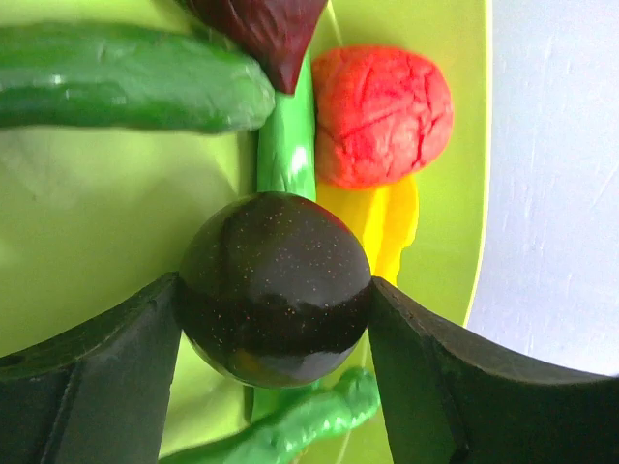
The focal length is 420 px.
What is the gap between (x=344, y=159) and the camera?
170mm

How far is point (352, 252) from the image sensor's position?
0.433 ft

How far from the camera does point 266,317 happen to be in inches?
4.48

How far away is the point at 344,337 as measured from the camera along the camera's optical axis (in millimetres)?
125

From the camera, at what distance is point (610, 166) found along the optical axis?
0.262m

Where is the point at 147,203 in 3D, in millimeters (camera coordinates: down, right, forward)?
(-10, -55, 137)

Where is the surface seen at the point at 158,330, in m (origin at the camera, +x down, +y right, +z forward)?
(0.027, -0.042, 0.112)

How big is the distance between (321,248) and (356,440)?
0.154m

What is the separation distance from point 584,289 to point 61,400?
1.219ft

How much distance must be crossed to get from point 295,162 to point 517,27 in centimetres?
15.8

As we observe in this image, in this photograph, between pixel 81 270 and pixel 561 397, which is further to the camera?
pixel 81 270

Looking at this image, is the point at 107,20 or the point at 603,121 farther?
the point at 603,121

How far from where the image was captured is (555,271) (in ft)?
1.099

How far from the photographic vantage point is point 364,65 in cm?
16.3

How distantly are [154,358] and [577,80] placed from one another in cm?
25.5

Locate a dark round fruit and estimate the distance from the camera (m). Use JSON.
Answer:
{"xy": [270, 261], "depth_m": 0.117}

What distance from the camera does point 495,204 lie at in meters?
0.316

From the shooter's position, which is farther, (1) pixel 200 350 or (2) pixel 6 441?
(1) pixel 200 350
